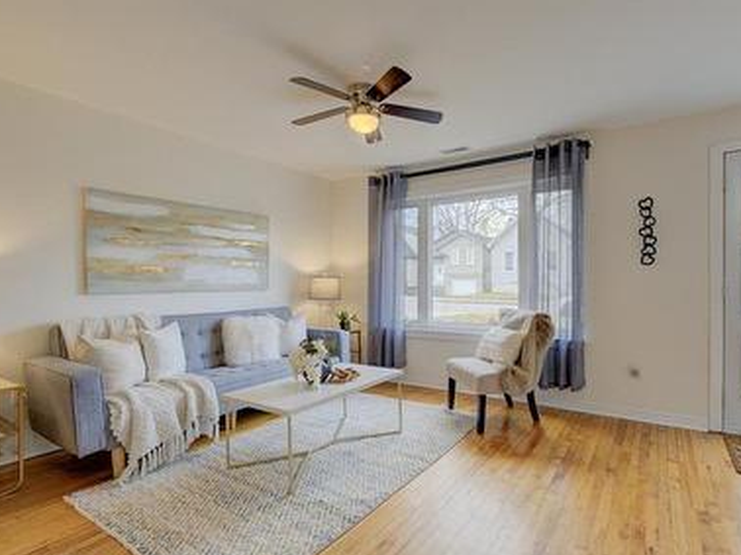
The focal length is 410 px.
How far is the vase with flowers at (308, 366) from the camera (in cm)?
258.2
